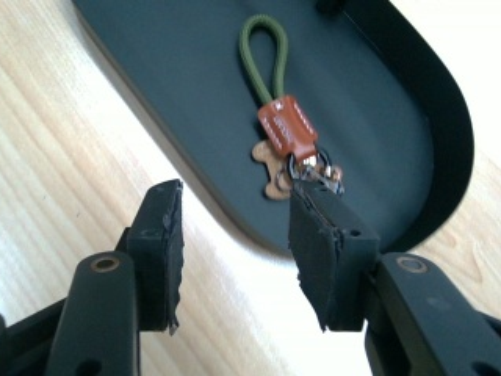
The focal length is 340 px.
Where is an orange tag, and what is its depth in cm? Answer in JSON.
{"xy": [291, 133], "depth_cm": 20.2}
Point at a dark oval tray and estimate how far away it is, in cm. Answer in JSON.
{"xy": [370, 82], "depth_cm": 22.4}
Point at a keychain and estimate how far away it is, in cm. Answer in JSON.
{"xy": [296, 160], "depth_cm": 20.3}
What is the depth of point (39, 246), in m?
0.19
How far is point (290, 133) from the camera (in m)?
0.20
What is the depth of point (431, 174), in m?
0.21
